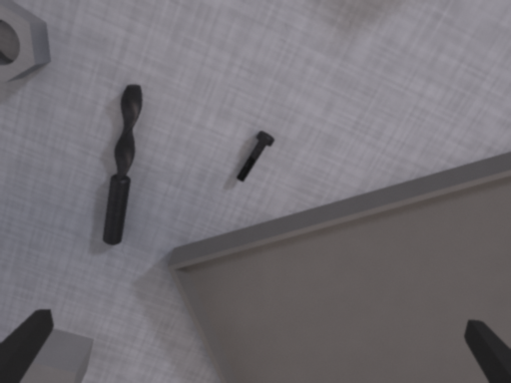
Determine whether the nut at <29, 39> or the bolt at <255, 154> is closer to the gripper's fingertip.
The bolt
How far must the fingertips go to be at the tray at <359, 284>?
About 16.4 centimeters
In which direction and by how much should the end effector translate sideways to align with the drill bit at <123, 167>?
7.4 centimeters left
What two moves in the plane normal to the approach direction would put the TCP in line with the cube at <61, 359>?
12.2 centimeters left and 12.1 centimeters down
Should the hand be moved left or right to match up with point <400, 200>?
Right
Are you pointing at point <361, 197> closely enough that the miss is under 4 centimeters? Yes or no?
No
